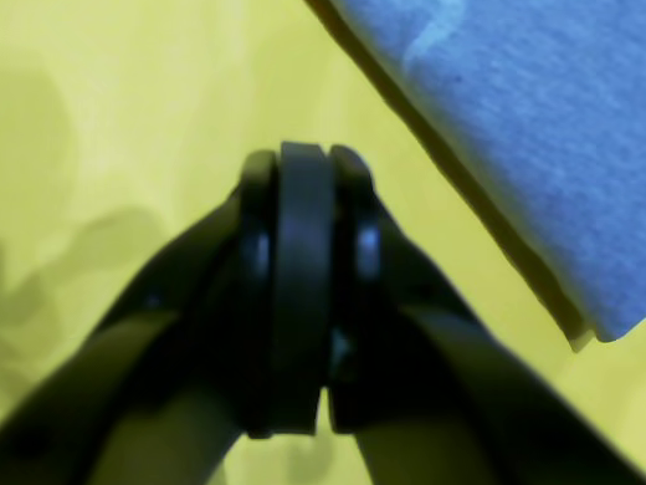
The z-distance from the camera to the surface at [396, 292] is 8.8 cm.
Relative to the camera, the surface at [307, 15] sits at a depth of 24.4 cm.
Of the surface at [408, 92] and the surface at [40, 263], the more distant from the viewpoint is the surface at [408, 92].
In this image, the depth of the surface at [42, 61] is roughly 21.1 cm.
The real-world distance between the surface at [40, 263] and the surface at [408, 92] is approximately 13.8 cm.
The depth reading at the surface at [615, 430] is 25.3 cm.
